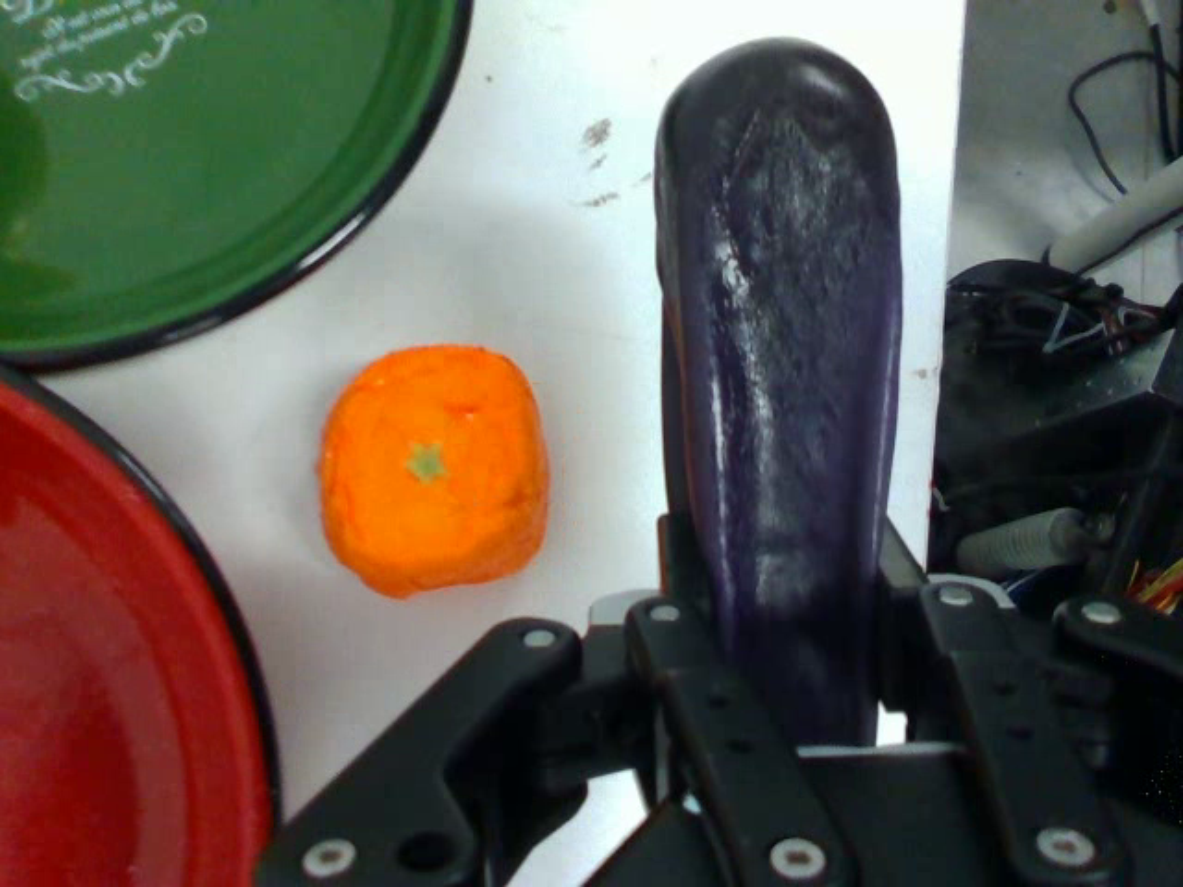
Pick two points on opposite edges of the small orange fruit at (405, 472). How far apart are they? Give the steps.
Actual size: about 5.0 cm
Edges: (322, 488), (544, 447)
Size in the image = sqrt((544 - 322)^2 + (488 - 447)^2) = 226 px
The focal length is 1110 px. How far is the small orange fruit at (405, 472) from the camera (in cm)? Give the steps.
Distance = focal length * actual size / size in the image = 1110 * 5.0 / 226 = 24.6 cm
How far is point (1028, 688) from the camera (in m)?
0.119
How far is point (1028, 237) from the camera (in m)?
0.914
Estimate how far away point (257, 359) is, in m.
0.290
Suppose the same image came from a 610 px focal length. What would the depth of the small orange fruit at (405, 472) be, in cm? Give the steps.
Distance = focal length * actual size / size in the image = 610 * 5.0 / 226 = 13.5 cm
